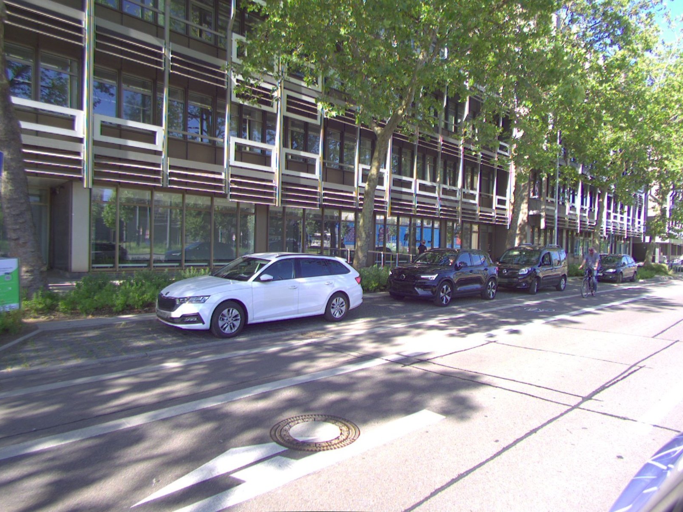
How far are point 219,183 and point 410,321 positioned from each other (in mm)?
10211

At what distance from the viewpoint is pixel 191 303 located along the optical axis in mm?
7218

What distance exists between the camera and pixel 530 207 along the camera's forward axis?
32.9 meters

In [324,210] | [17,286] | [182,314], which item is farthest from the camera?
[324,210]

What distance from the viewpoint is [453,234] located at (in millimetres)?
30562

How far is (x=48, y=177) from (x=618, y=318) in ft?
55.5

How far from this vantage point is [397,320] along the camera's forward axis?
379 inches

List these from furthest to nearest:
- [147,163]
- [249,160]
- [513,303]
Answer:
[249,160] → [147,163] → [513,303]

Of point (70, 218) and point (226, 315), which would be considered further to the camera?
point (70, 218)

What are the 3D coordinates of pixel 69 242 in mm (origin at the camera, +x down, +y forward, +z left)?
(-446, 13843, 9155)

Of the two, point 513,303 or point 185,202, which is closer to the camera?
point 513,303

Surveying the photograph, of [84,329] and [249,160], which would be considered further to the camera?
[249,160]

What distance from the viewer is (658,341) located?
7739 millimetres

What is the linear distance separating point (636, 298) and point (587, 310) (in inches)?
180

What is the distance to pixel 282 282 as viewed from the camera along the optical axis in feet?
27.3

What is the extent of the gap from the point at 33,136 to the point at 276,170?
881 centimetres

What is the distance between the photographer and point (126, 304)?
30.0 ft

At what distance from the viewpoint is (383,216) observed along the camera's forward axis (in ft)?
85.6

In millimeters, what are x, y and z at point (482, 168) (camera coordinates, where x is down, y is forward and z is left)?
(-6449, 33004, -10788)

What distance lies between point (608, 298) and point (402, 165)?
14.1 meters

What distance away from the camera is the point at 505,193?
1350 inches

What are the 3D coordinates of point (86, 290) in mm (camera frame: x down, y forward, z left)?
(719, 8983, 5560)

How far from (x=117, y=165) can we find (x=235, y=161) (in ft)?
14.3
